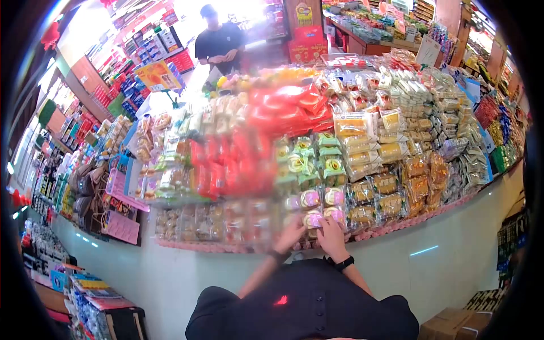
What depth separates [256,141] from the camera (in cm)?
72.7

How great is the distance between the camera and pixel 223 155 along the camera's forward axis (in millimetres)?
739

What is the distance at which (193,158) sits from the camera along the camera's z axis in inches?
29.20

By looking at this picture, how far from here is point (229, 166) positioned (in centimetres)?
72.8

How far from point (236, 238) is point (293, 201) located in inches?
12.93

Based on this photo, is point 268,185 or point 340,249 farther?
point 268,185

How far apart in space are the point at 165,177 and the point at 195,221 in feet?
1.06

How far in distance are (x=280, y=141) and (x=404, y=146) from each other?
0.58 m

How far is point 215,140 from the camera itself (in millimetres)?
764

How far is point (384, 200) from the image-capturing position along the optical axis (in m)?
0.62

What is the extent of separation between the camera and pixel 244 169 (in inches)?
28.43

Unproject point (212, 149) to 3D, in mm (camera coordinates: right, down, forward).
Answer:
(-264, -93, 745)

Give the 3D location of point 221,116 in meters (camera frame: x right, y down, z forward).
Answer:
(-0.241, -0.257, 0.783)

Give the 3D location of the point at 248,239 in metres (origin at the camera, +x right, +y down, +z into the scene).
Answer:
(-0.113, 0.333, 0.788)

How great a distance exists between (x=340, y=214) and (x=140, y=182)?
1084 mm

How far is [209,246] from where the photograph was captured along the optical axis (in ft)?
2.60

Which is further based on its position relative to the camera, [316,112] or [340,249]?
[316,112]

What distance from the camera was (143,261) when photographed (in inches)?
69.21

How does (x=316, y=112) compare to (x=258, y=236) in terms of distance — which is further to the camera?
(x=258, y=236)

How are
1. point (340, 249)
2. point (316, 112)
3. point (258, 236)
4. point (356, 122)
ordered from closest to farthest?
point (340, 249)
point (356, 122)
point (316, 112)
point (258, 236)

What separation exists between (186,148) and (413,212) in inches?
44.31

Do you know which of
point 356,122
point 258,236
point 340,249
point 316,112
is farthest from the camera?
point 258,236

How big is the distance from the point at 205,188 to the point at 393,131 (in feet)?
2.81
